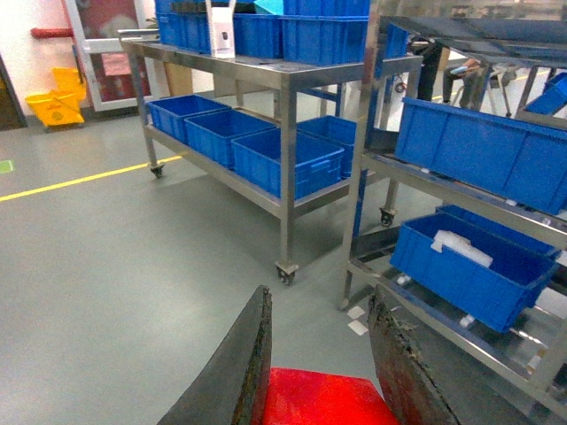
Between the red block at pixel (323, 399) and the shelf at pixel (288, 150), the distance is 1.211 meters.
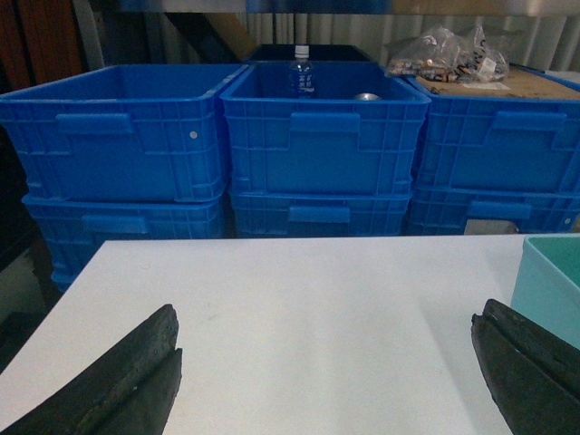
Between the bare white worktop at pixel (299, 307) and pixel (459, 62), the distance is 0.633 meters.
